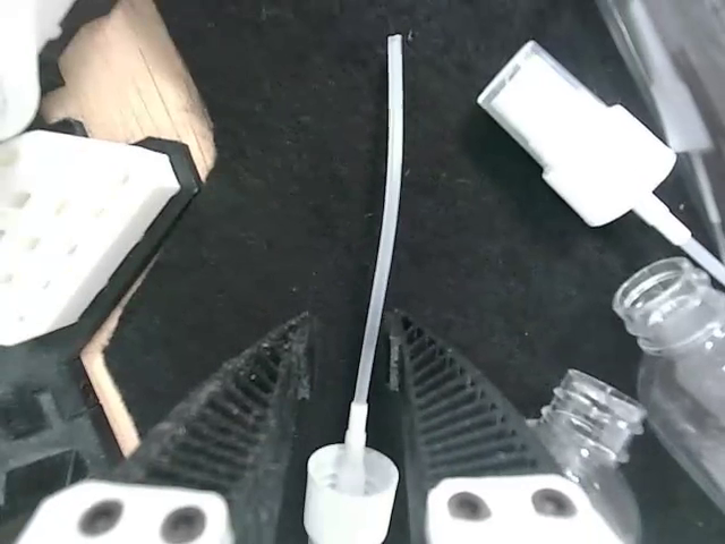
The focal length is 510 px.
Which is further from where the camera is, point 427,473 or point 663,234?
point 663,234

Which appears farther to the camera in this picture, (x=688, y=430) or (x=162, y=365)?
(x=162, y=365)

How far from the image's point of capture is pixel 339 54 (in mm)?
131

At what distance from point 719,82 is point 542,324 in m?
0.070

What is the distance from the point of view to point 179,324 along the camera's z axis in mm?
140

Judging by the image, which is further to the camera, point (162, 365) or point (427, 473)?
point (162, 365)

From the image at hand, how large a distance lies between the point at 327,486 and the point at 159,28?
12.2cm

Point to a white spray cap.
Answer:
[352, 486]

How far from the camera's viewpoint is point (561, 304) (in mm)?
136

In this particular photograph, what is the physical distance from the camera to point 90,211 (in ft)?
0.398

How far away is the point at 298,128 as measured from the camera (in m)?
0.134

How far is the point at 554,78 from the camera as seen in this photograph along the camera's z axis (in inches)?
4.55

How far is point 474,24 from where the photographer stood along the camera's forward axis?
0.130 m

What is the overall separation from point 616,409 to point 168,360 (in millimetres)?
114

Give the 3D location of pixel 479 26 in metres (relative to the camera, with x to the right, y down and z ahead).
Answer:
(0.031, -0.060, 0.130)

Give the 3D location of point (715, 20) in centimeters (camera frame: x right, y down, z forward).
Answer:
(8.5, -5.8, 12.0)

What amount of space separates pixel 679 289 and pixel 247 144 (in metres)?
0.106

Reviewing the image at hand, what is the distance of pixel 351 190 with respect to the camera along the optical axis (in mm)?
135
